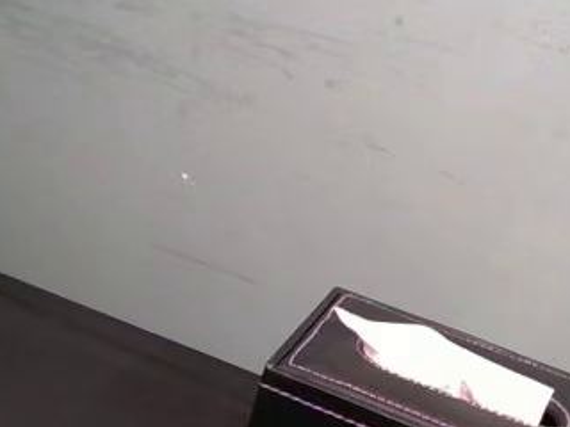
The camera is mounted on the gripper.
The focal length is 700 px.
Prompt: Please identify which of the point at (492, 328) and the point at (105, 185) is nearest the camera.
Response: Of the point at (492, 328) and the point at (105, 185), the lower depth value goes to the point at (492, 328).

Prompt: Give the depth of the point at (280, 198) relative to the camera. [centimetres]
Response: The point at (280, 198) sits 73.6 centimetres from the camera.

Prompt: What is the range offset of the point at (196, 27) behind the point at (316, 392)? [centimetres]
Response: Taking the point at (316, 392) as the reference, the point at (196, 27) is farther away by 41.8 centimetres.

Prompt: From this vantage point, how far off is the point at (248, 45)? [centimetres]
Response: The depth of the point at (248, 45) is 71.7 centimetres.

